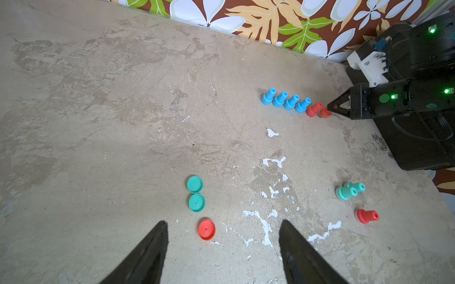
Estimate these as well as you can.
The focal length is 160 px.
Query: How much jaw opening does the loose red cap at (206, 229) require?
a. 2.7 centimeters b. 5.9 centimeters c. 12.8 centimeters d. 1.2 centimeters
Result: a. 2.7 centimeters
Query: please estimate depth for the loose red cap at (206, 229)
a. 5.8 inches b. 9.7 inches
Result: b. 9.7 inches
